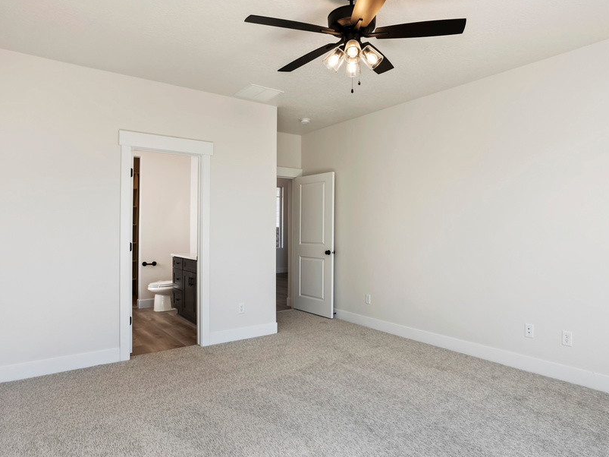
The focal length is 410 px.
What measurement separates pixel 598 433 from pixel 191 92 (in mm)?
4368

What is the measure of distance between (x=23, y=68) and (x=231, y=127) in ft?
6.05

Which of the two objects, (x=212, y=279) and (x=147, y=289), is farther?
(x=147, y=289)

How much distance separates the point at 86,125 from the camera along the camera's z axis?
12.2 ft

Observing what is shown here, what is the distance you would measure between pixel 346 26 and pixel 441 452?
2.47 meters

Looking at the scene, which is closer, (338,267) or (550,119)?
(550,119)

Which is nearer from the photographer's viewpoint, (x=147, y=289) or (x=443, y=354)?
(x=443, y=354)

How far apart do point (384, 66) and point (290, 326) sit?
3.39 m

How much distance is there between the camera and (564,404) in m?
2.76

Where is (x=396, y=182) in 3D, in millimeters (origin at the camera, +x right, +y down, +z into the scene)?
(1064, -528, 4686)

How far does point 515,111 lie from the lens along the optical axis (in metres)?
3.54

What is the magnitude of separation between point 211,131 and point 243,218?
980 millimetres

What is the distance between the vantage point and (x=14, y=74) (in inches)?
135

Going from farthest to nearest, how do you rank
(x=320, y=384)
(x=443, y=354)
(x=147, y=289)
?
1. (x=147, y=289)
2. (x=443, y=354)
3. (x=320, y=384)

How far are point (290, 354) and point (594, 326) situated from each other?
2.60m

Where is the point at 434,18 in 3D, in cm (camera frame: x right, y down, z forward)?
(88, -140, 271)

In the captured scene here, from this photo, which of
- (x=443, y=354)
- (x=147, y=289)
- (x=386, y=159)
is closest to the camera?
(x=443, y=354)

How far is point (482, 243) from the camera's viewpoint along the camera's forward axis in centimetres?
380

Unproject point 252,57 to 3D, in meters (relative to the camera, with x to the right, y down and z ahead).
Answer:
(-0.43, -1.41, 3.43)

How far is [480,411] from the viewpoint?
2692 millimetres

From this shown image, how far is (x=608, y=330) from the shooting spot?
2.96 metres

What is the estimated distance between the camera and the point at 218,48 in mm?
3279

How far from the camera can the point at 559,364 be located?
323 centimetres
